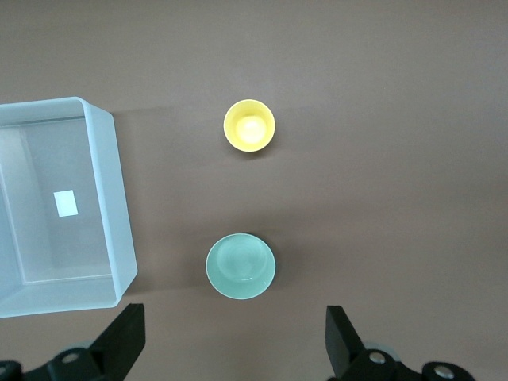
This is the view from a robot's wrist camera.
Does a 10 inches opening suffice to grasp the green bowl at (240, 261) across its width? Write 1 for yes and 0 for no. 1
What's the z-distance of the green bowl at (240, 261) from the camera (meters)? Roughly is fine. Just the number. 0.57
